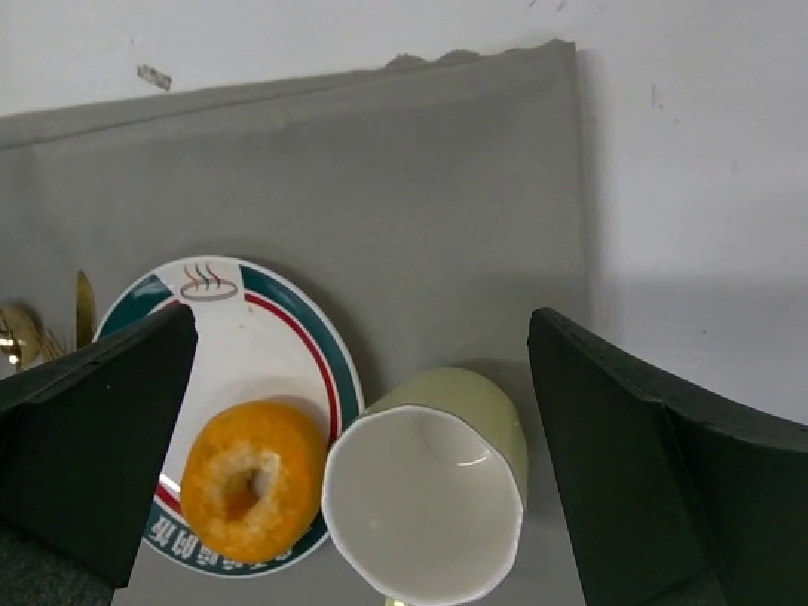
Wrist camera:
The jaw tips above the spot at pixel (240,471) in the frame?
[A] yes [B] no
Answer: [A] yes
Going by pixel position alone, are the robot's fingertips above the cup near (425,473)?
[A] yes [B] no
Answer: [A] yes
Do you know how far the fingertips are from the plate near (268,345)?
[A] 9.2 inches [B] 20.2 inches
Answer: [A] 9.2 inches
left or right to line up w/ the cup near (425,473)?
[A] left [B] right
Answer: [B] right
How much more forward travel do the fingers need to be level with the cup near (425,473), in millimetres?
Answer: 13 millimetres
